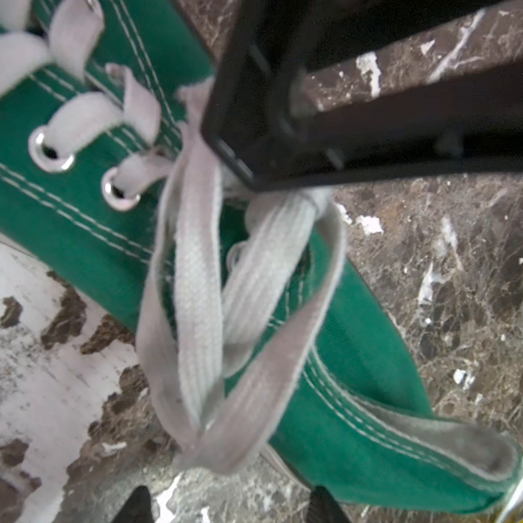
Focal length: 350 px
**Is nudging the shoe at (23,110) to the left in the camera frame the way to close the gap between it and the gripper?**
No.

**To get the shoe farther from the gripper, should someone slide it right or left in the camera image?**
Left.

